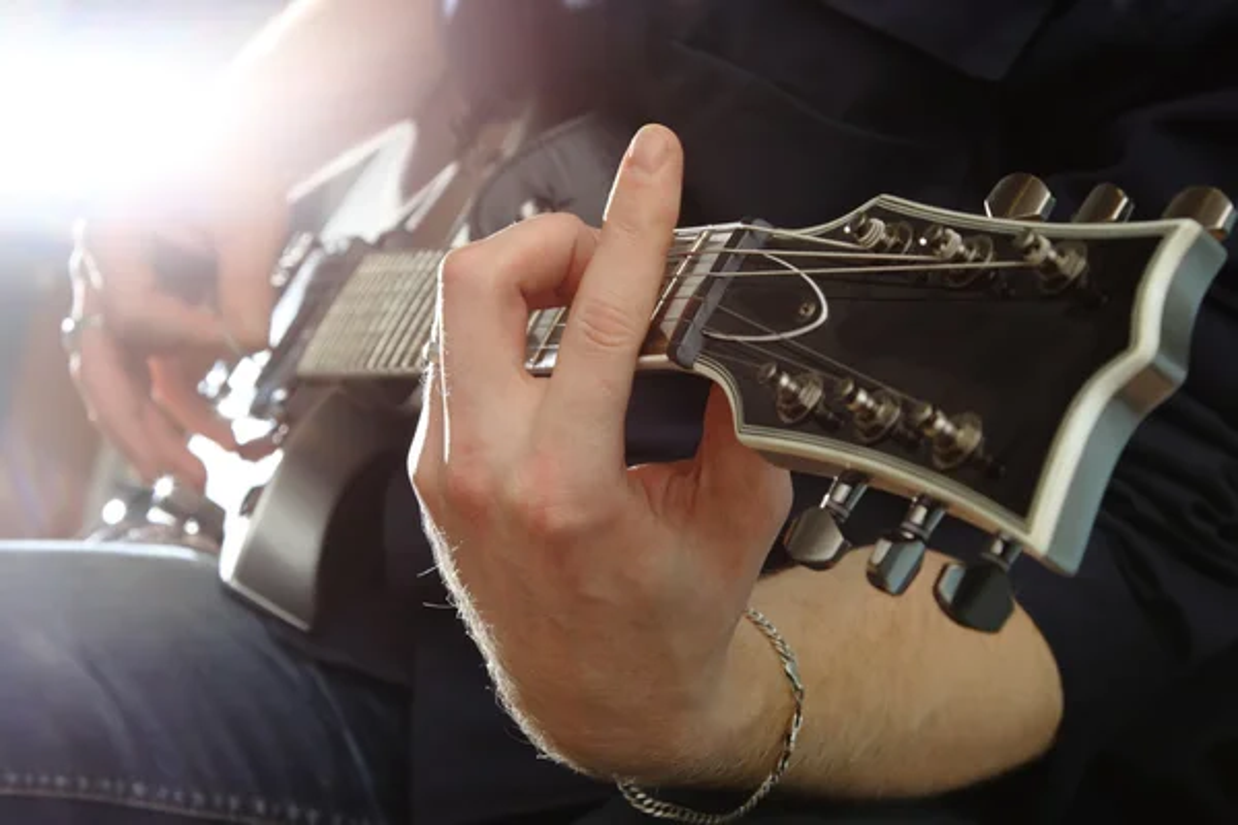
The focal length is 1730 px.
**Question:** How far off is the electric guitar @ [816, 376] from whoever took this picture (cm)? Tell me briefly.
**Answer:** Around 92.2 cm.

